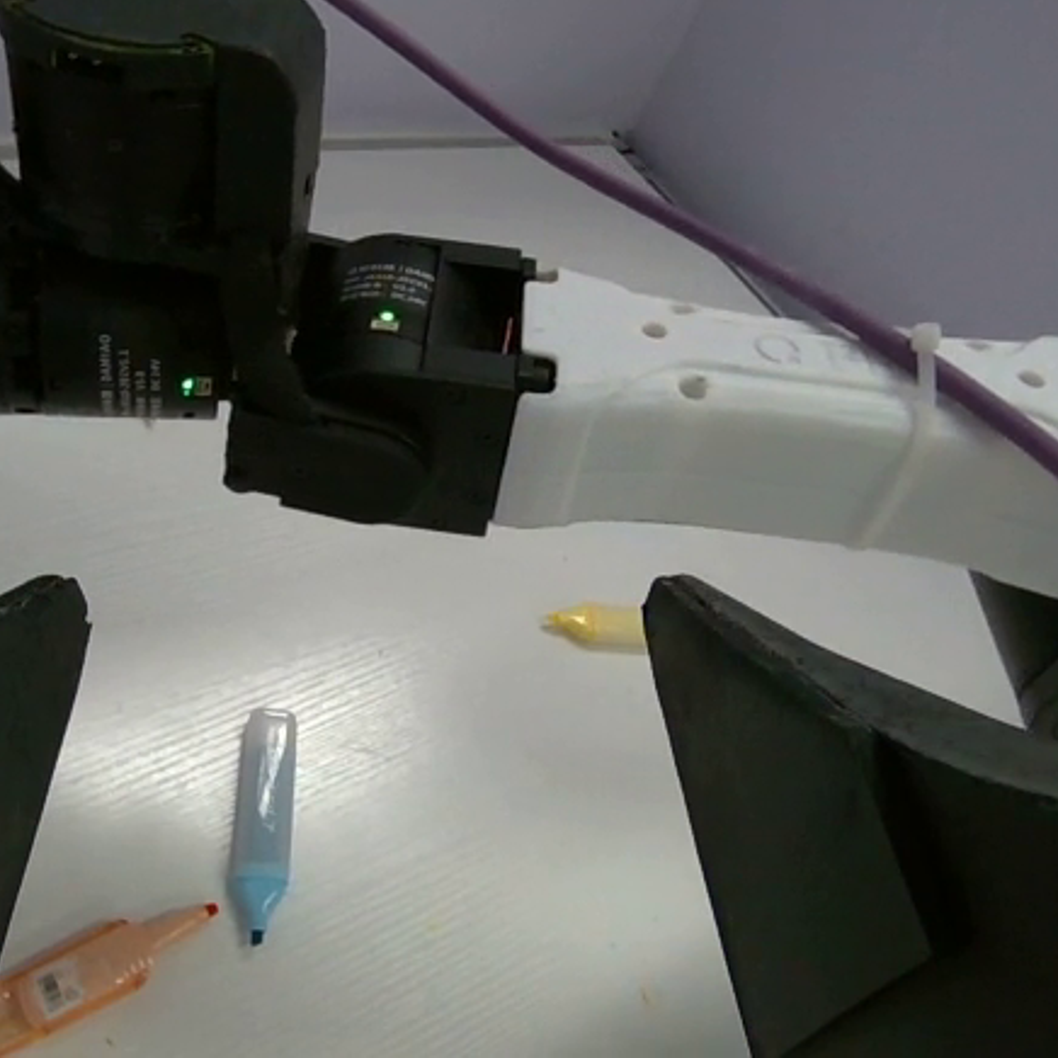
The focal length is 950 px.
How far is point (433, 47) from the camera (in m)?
0.806
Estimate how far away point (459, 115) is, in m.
0.883
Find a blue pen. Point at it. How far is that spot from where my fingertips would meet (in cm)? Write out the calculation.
Where the fingertips would meet: at (362, 593), depth ≈ 14.9 cm
Blue pen: at (265, 785), depth ≈ 42.4 cm
Forward = object depth − fingertip depth = 42.4 − 14.9 = 27.5 cm
Right of the fingertips ≈ -5.4 cm
Down from the fingertips ≈ 11.6 cm
Total distance = √(forward² + right² + down²) = √(27.5² + (-5.4)² + 11.6²) = 30.3 cm
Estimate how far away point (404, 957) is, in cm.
40.6
